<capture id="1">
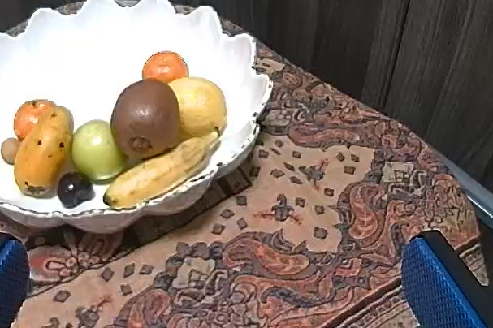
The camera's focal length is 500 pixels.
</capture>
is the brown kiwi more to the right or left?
left
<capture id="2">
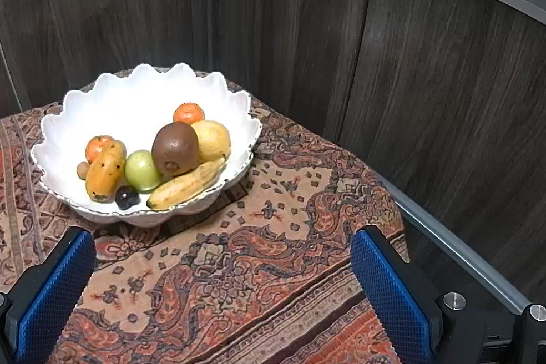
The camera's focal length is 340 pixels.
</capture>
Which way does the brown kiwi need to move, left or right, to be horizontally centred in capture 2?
right
